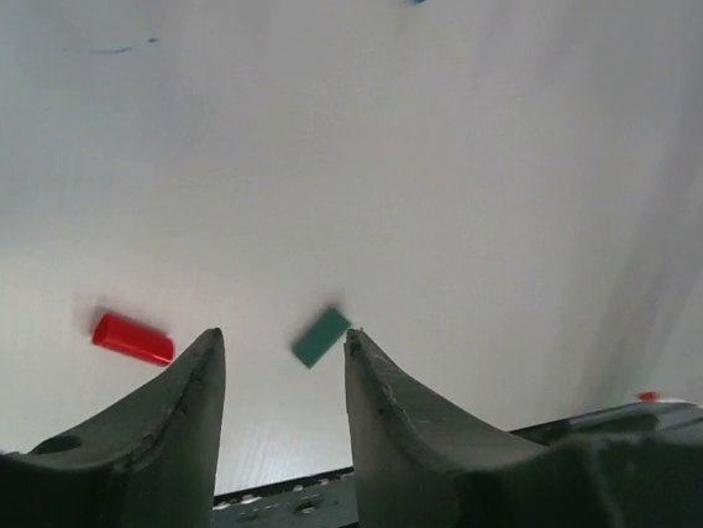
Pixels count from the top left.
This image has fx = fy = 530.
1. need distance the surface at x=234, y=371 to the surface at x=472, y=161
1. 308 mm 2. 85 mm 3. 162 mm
3. 162 mm
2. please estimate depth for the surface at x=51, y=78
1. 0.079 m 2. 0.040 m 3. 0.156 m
3. 0.156 m
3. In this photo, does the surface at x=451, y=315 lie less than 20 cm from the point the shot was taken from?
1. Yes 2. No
2. No
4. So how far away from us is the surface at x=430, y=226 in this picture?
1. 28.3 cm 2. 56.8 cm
1. 28.3 cm
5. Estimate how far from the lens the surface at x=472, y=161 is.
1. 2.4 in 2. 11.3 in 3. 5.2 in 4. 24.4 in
2. 11.3 in
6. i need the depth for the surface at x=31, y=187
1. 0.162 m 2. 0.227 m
1. 0.162 m
